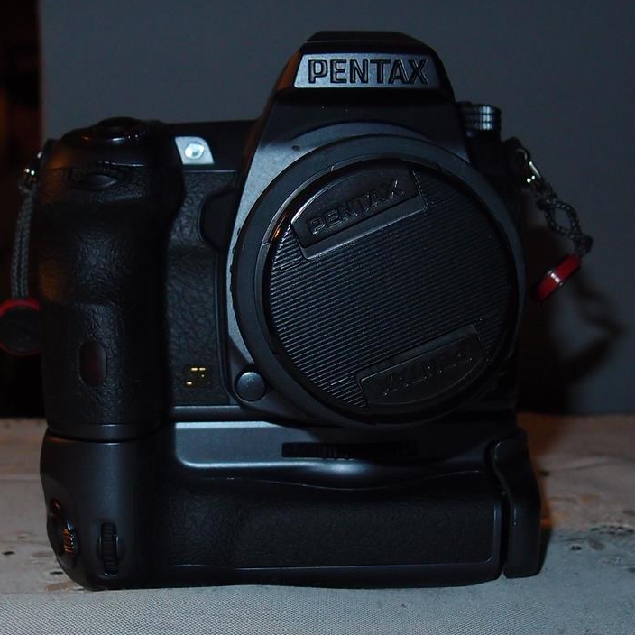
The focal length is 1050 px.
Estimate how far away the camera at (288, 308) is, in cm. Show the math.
Edge pixels: (13, 249), (589, 249)
Physical size ≈ 14.4 cm
Size in the image = 589 - 13 = 576 px
Depth = focal length * physical size / size in the image = 1050 * 14.4 / 576 = 26.2 cm
